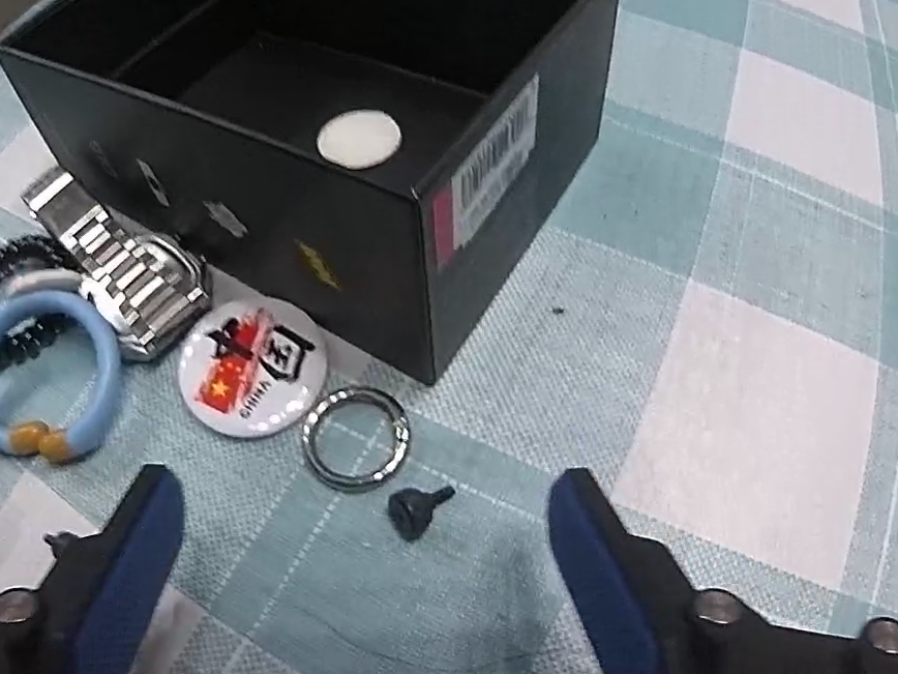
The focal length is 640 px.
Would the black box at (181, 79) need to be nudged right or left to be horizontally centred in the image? Right
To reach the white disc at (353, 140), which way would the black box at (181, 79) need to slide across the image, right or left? Right
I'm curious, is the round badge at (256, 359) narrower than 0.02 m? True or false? False
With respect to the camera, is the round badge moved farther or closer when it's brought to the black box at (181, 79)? Farther
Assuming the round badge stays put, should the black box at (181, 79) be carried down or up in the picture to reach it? Down
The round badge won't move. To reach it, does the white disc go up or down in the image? Down
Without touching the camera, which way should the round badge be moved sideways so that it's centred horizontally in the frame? Right
